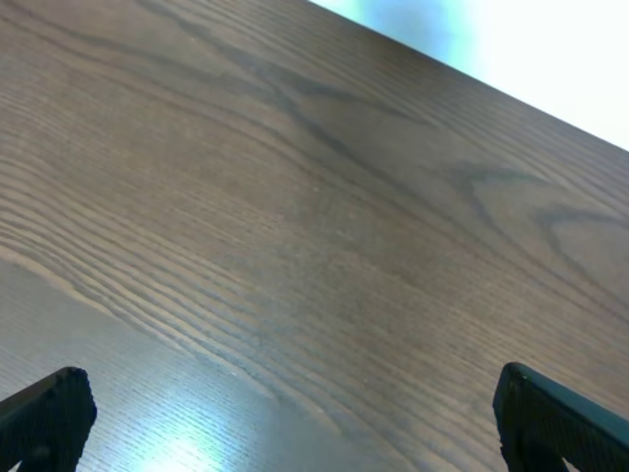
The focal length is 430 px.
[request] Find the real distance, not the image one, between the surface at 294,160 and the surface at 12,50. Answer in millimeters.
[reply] Approximately 299 mm
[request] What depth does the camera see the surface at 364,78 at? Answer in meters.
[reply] Approximately 0.424 m
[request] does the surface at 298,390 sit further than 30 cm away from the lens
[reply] Yes
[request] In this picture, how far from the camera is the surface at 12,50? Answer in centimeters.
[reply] Approximately 39.4 cm
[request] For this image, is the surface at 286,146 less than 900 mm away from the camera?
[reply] Yes
